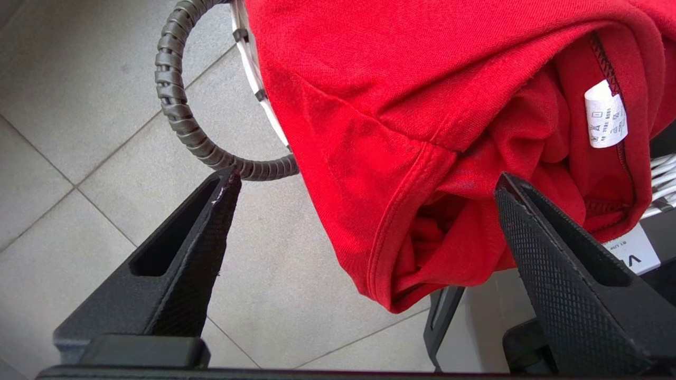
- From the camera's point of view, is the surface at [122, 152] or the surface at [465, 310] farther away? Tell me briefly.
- The surface at [122, 152] sits farther back.
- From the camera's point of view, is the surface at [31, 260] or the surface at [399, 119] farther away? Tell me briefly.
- The surface at [31, 260] sits farther back.
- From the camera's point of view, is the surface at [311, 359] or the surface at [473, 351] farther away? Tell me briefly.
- The surface at [311, 359] sits farther back.
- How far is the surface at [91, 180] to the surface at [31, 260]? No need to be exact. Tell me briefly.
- About 288 millimetres, straight-line.
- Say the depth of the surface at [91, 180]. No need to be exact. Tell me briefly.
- Estimated at 682 millimetres.
